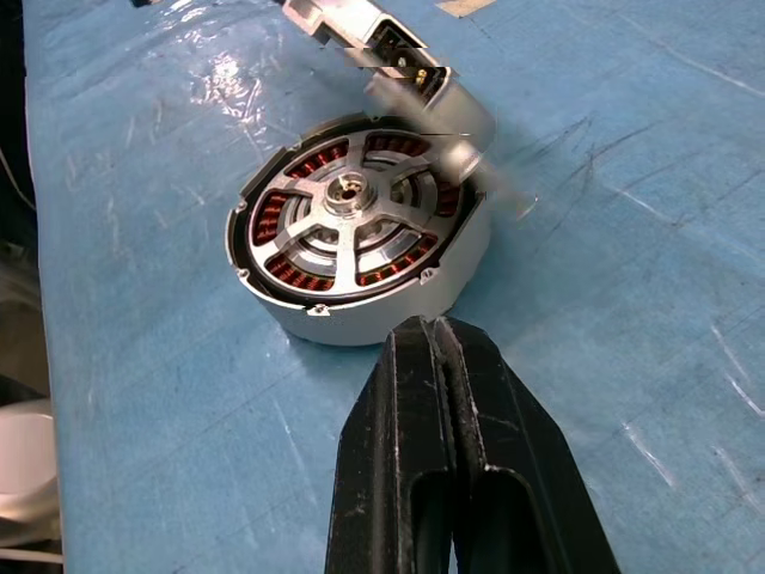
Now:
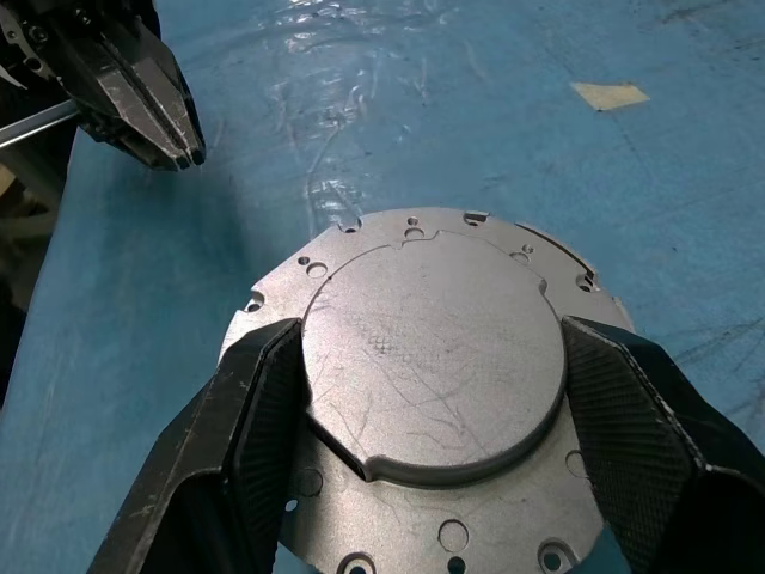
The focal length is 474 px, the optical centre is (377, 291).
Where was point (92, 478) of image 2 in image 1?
[136, 358]
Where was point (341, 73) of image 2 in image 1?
[250, 42]
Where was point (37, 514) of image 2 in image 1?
[101, 393]
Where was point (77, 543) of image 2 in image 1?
[138, 398]
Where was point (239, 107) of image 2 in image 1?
[171, 89]
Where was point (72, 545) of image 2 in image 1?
[135, 400]
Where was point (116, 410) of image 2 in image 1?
[139, 313]
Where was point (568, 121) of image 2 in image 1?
[437, 30]
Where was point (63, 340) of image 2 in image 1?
[79, 285]
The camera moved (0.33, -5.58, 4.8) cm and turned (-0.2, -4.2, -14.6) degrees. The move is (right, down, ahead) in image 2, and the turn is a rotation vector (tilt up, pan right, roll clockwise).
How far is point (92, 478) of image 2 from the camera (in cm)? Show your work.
In image 1: (136, 358)
Lens distortion: small
Without the rotation = (136, 358) rotated by (0.2, 4.2, 14.6) degrees = (170, 298)
Shift in y = 298 − 478 = -180 px
Pixels from centre = 298 − 291 = 7 px
Depth = (focal length × move down − pixels from centre × move ahead) ÷ shift = (474 × (-5.58) − 7 × 4.8) ÷ (-180) = (-2644.92 − 33.6) ÷ (-180) = -2678.52 ÷ (-180) = 14.9 cm
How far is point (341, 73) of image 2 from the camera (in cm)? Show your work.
In image 1: (250, 42)
Lens distortion: small
Without the rotation = (250, 42) rotated by (0.2, 4.2, 14.6) degrees = (352, 23)
Shift in y = 23 − 73 = -50 px
Pixels from centre = 23 − 291 = -268 px
Depth = (focal length × move down − pixels from centre × move ahead) ÷ shift = (474 × (-5.58) − (-268) × 4.8) ÷ (-50) = (-2644.92 − (-1286.4)) ÷ (-50) = -1358.52 ÷ (-50) = 27.2 cm
